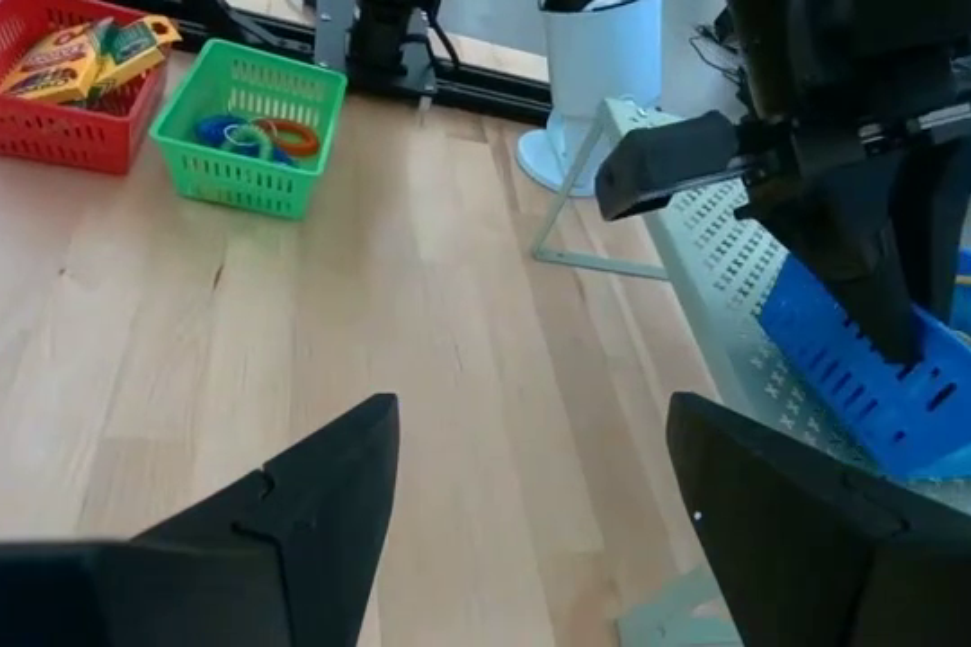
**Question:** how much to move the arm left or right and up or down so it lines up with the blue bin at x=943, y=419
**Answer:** Shift 5.8 in to the right and 1.9 in down.

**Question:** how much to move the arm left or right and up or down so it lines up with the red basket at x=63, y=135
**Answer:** Shift 11.8 in to the left and 1.4 in up.

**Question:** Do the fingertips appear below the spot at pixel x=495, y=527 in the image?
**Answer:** No.

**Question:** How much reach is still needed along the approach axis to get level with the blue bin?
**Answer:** 3.2 in.

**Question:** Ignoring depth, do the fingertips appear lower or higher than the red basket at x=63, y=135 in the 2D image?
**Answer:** The fingertips are lower in the 2D image.

